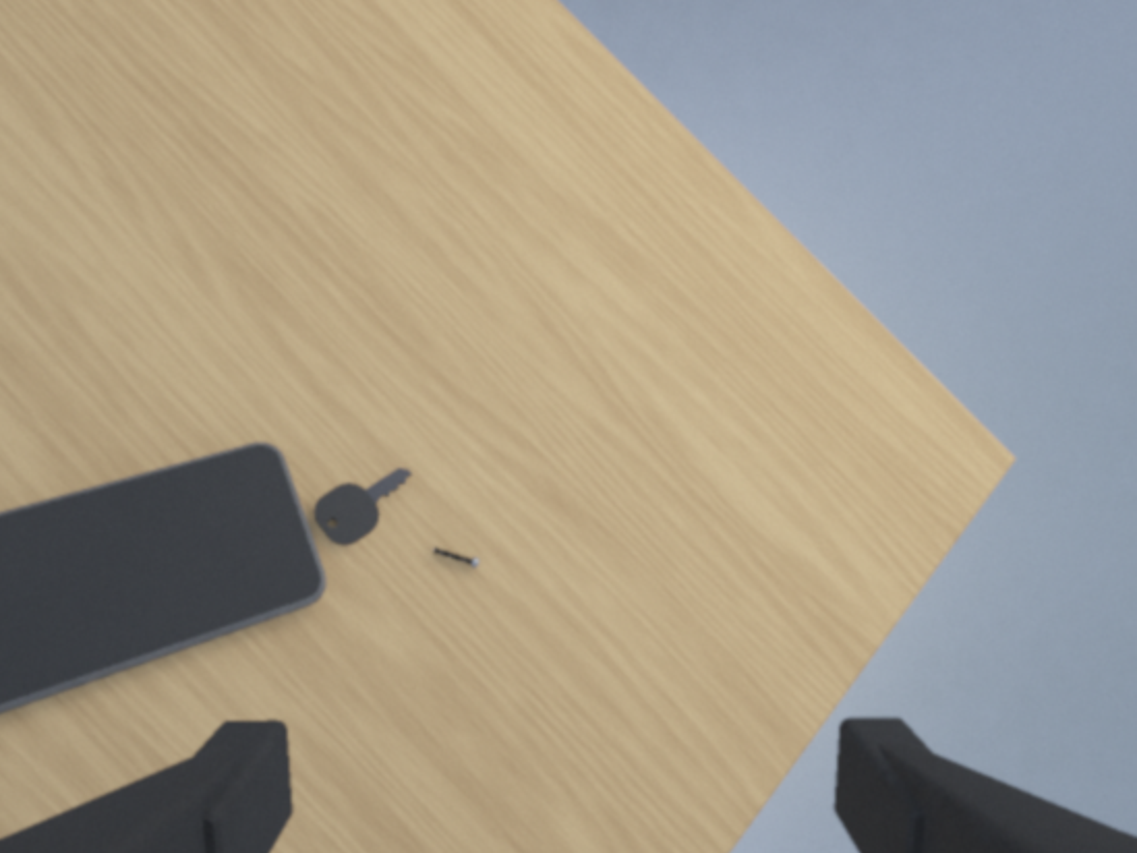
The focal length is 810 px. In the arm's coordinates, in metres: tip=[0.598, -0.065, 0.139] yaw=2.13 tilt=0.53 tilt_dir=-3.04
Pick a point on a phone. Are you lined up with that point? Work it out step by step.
Phone: pixel (100, 582)
Spot straight below the gripper: (416, 751)
Gap right in the picture ~ -0.117 m
Gap up in the picture ~ 0.059 m
Picture right, in the arm's axes = (cos(yaw), sin(yaw)) = (cos(2.13), sin(2.13)) = (-0.531, 0.848)
Picture up, in the arm's axes = (-sin(yaw), cos(yaw)) = (-0.848, -0.531)
Move = gap right * picture right + gap up * picture up = -0.117 * (-0.531, 0.848) + 0.059 * (-0.848, -0.531) = (0.012, -0.131) m
New position = tip + move = (0.598, -0.065) + (0.012, -0.131) = (0.610, -0.196) m
Distance to move = sqrt(0.012**2 + (-0.131)**2) = 0.132 m
Lined up (within 0.02 m)? 0.132 >= 0.02, so no
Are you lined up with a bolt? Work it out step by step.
Bolt: pixel (458, 557)
Spot straight below the gripper: (416, 751)
Gap right in the picture ~ 0.014 m
Gap up in the picture ~ 0.076 m
Picture right, in the arm's axes = (cos(yaw), sin(yaw)) = (cos(2.13), sin(2.13)) = (-0.531, 0.848)
Picture up, in the arm's axes = (-sin(yaw), cos(yaw)) = (-0.848, -0.531)
Move = gap right * picture right + gap up * picture up = 0.014 * (-0.531, 0.848) + 0.076 * (-0.848, -0.531) = (-0.072, -0.028) m
New position = tip + move = (0.598, -0.065) + (-0.072, -0.028) = (0.526, -0.093) m
Distance to move = sqrt((-0.072)**2 + (-0.028)**2) = 0.077 m
Lined up (within 0.02 m)? 0.077 >= 0.02, so no
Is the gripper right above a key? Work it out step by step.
Key: pixel (355, 508)
Spot straight below the gripper: (416, 751)
Gap right in the picture ~ -0.030 m
Gap up in the picture ~ 0.095 m
Picture right, in the arm's axes = (cos(yaw), sin(yaw)) = (cos(2.13), sin(2.13)) = (-0.531, 0.848)
Picture up, in the arm's axes = (-sin(yaw), cos(yaw)) = (-0.848, -0.531)
Move = gap right * picture right + gap up * picture up = -0.030 * (-0.531, 0.848) + 0.095 * (-0.848, -0.531) = (-0.065, -0.076) m
New position = tip + move = (0.598, -0.065) + (-0.065, -0.076) = (0.533, -0.141) m
Distance to move = sqrt((-0.065)**2 + (-0.076)**2) = 0.100 m
Lined up (within 0.02 m)? 0.100 >= 0.02, so no
